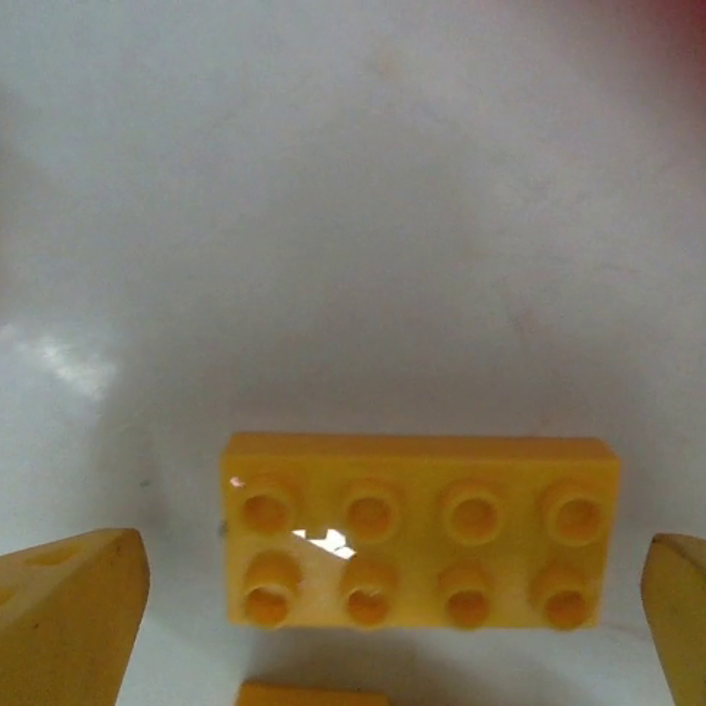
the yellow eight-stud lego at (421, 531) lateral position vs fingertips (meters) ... right by 0.004
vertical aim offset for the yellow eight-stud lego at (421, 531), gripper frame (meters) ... up by 0.006
